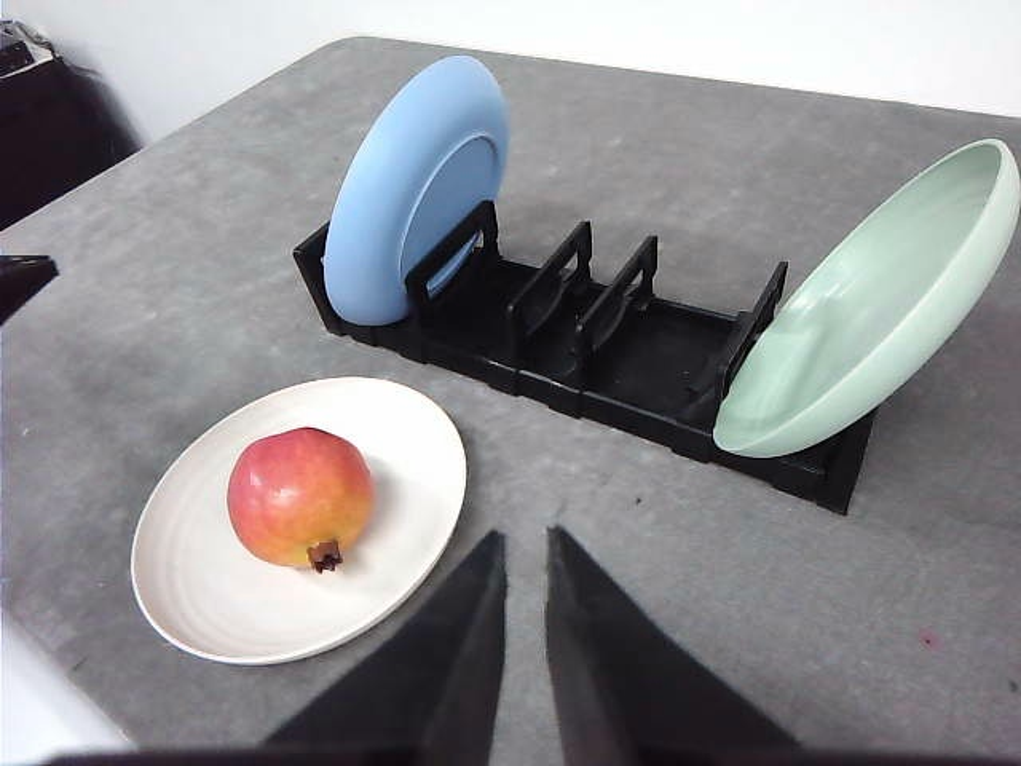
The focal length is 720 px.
Teleop here, how wide is the red fruit seen at (299,490) so I can set the jaws? Reply in plain English.
Side to side, the width of the red fruit seen at (299,490) is about 78 mm.

